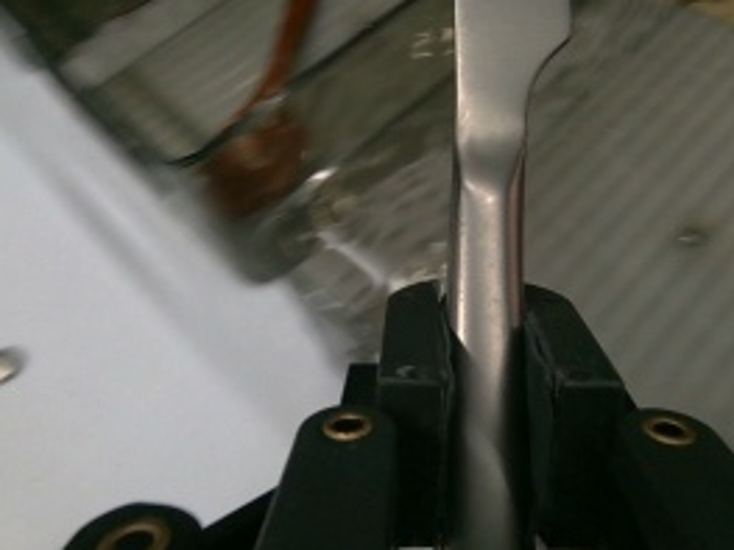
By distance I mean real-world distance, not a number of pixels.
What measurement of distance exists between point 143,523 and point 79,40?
1.069 feet

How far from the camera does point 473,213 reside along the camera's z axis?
99 mm

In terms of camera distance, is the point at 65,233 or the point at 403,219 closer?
the point at 403,219

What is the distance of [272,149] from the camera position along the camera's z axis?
19.4cm

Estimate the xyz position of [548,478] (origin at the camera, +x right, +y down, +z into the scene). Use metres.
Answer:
(0.022, 0.025, 0.072)

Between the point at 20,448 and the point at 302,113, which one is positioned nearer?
the point at 302,113

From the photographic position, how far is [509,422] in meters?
0.083

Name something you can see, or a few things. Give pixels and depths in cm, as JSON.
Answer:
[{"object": "silver table knife", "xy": [503, 87], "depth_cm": 11.0}]

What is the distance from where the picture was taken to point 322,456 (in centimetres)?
6.5

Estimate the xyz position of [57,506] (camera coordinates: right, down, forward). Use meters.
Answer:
(-0.105, 0.079, 0.212)

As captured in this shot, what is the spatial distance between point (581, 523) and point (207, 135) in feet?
0.823

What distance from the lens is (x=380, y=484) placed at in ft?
0.198

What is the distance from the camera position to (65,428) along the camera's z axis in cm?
22.5

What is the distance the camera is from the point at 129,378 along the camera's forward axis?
230 millimetres

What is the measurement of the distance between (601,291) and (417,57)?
108 millimetres

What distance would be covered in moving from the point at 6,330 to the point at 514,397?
0.231 meters

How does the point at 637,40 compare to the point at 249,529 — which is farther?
the point at 637,40

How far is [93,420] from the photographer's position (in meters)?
0.225
